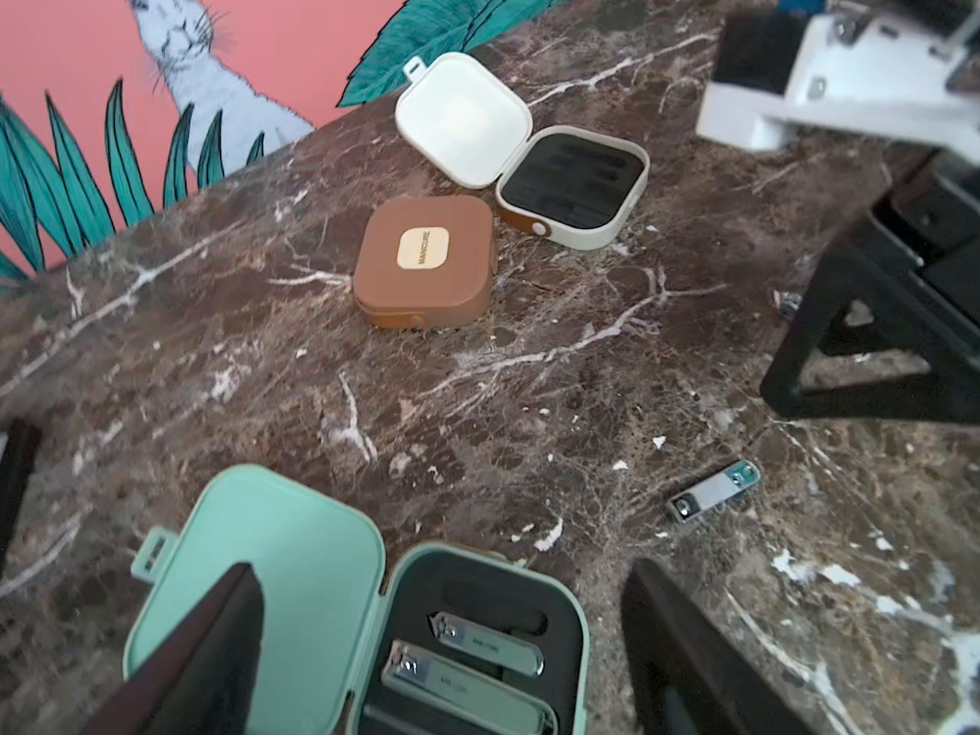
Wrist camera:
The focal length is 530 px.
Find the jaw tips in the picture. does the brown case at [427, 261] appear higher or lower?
higher
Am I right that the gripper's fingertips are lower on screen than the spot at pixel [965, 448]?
yes
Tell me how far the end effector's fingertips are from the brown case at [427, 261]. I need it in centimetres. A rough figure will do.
32 cm
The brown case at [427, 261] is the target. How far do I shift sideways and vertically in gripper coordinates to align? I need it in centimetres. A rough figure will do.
1 cm left, 8 cm down
